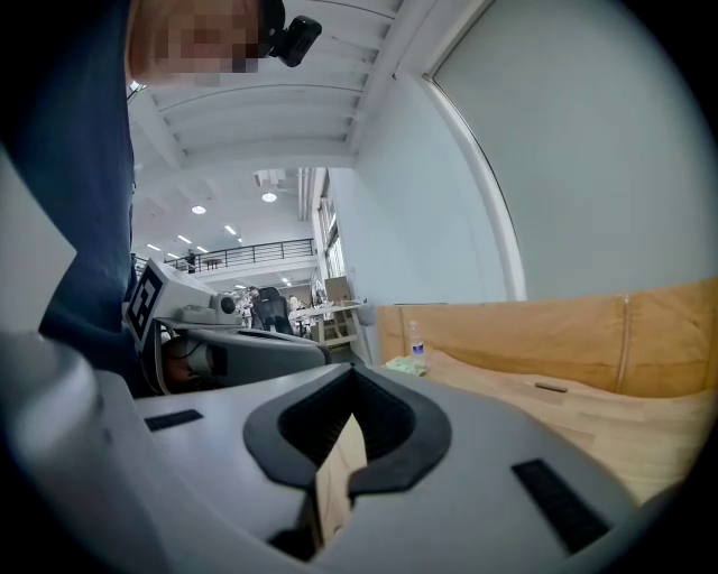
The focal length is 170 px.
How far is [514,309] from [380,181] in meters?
1.464

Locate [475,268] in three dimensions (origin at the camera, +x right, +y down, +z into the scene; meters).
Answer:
(0.565, -0.074, 0.724)

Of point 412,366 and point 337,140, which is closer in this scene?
point 412,366

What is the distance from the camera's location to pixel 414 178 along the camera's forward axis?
40.51 inches

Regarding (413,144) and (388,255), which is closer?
(413,144)

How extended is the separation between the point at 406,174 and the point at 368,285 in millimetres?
1228

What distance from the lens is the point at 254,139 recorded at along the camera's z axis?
139.7cm

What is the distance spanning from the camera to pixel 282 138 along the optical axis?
4.987 feet

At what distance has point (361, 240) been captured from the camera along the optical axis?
2.028 metres

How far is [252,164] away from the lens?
57.87 inches

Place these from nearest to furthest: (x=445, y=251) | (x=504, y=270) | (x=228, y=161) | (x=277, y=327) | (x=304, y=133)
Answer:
(x=504, y=270) → (x=445, y=251) → (x=228, y=161) → (x=304, y=133) → (x=277, y=327)

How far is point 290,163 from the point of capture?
1633 mm

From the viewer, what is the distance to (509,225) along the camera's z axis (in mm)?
672

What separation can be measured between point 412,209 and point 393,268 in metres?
0.523

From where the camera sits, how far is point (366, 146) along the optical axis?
5.153ft

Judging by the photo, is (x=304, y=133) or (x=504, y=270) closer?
(x=504, y=270)

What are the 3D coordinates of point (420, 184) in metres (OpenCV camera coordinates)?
(0.409, -0.660, 0.993)

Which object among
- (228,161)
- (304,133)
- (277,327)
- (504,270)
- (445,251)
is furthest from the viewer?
(277,327)

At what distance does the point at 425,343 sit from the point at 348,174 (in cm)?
236.9

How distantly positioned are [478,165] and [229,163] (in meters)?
2.236

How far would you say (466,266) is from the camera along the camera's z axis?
0.773 m

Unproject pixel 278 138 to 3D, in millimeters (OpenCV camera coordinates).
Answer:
(-928, -1699, 1507)

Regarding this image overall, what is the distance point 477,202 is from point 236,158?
2.240 meters
